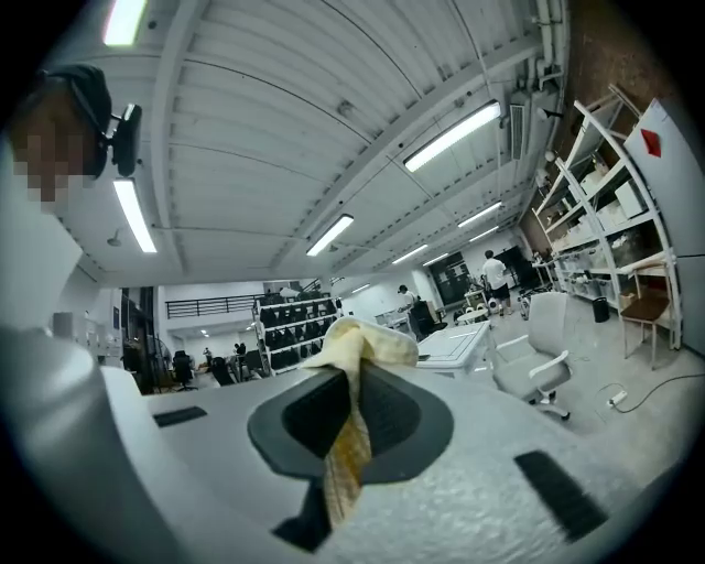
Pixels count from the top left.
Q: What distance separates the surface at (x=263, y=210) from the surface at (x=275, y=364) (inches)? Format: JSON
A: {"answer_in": 102.2}
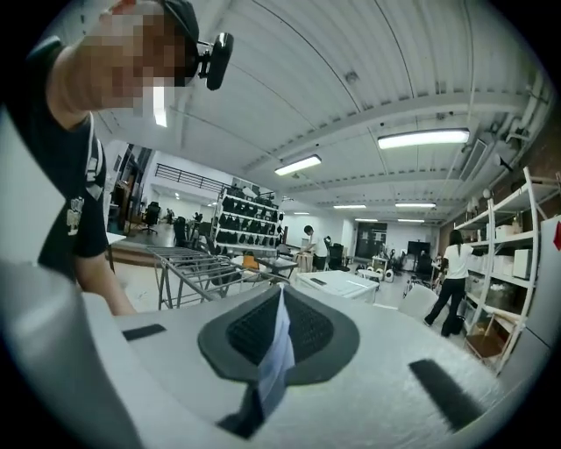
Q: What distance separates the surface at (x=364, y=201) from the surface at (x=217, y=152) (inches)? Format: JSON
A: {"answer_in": 203.2}
